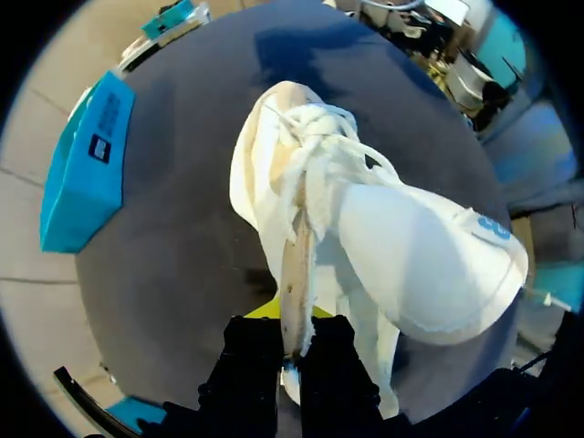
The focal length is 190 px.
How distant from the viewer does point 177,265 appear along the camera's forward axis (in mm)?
224

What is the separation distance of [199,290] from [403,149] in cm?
32.3

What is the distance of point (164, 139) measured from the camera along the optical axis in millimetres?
262

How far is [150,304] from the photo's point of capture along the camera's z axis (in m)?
0.221

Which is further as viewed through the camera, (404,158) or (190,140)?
(190,140)

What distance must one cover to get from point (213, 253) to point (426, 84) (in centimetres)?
46.0

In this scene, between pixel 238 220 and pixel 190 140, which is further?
pixel 190 140

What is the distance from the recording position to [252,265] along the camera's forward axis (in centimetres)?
21.2

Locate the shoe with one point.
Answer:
(392, 237)

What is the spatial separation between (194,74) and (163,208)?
0.306m

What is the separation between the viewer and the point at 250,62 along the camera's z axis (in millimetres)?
269

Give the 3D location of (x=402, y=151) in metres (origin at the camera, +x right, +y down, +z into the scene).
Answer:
(0.148, -0.096, 0.210)

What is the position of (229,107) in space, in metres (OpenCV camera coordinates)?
(-0.095, -0.182, 0.252)

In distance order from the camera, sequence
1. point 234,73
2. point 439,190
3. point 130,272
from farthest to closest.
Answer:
point 234,73, point 130,272, point 439,190

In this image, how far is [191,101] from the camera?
26.9 cm

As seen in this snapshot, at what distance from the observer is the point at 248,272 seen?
21.2 cm

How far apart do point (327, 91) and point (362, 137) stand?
0.096 metres

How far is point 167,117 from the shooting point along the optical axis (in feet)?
0.890
